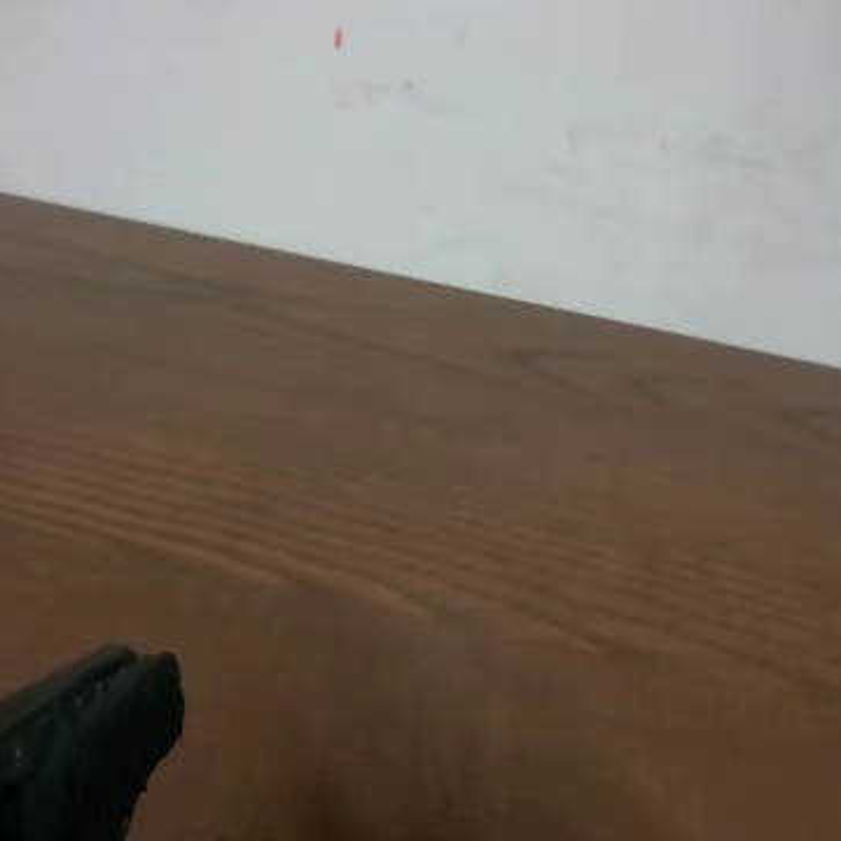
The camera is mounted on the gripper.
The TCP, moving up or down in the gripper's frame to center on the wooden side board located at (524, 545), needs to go 6.0 inches down.
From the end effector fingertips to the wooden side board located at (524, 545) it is 11.5 inches.
